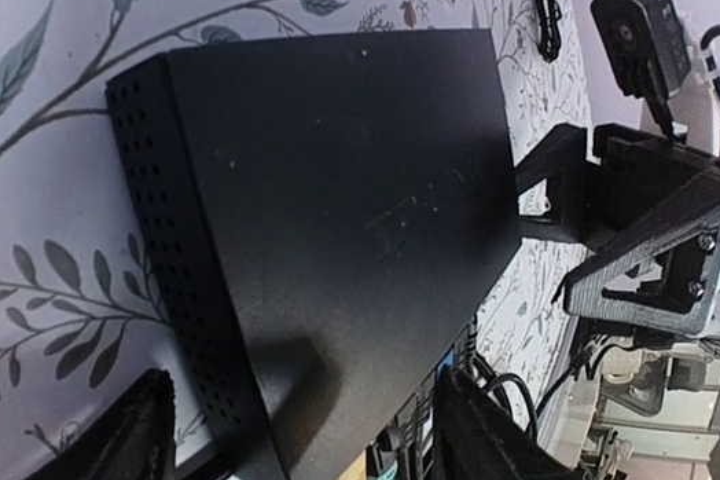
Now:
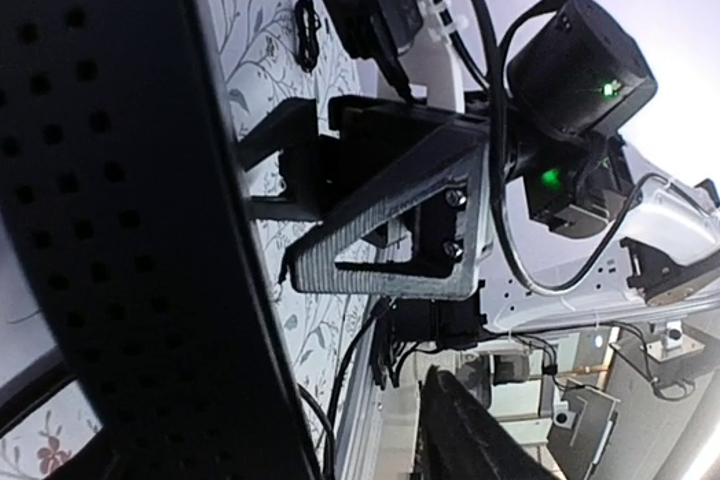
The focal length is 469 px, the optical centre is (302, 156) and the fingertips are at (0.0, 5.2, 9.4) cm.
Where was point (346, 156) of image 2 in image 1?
[605, 181]
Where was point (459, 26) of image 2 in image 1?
out of view
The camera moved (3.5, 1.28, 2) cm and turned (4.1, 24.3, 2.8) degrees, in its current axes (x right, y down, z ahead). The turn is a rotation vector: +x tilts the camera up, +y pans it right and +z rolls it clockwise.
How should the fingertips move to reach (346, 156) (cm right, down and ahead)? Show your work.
Match in image 1: (605, 181)
Lens distortion: too large to triangulate
Estimated depth ≈ 23.5 cm
Right of the camera = (x - centre x) × depth / focal length = (346 - 302) × 23.5 / 469 = 2.2 cm
Down from the camera = (y - centre y) × depth / focal length = (156 - 156) × 23.5 / 469 = 0.0 cm
From the fingertips = (right, down, depth) - fingertips = (2.2, 0.0, 23.5) - (0.0, 5.2, 9.4) = (2.2, -5.2, 14.1) cm
Is that point where the fingertips would close? no
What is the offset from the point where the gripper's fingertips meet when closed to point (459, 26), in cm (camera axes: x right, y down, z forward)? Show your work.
Match in image 1: out of view, so can't triangulate
Estimated depth ≈ 18.7 cm
Right of the camera ≈ 6.7 cm
Down from the camera ≈ -5.5 cm
From the fingertips = (right, down, depth) - fingertips = (6.7, -5.5, 18.7) - (0.0, 5.2, 9.4) = (6.7, -10.7, 9.3) cm
Is that point where the fingertips would close? no
